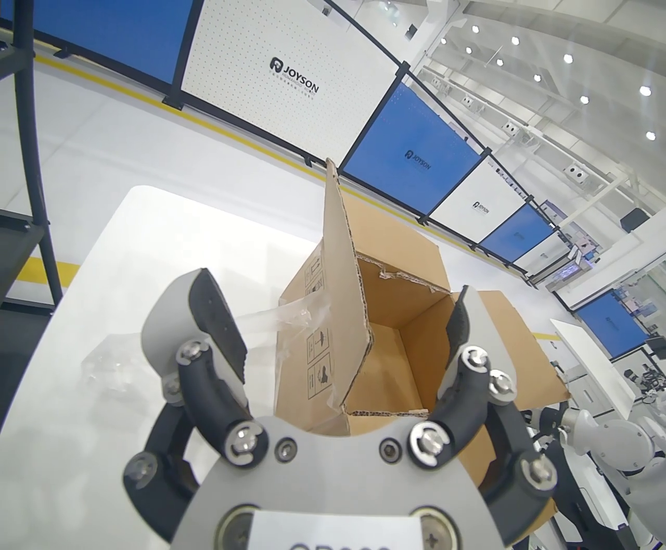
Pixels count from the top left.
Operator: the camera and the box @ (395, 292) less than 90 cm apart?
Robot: yes
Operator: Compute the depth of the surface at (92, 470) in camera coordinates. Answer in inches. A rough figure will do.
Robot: 8 in
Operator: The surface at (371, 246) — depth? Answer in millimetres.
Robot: 412 mm
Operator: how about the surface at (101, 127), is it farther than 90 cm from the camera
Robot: yes
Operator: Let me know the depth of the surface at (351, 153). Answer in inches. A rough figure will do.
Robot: 98 in
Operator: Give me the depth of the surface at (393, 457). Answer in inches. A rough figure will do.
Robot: 3 in
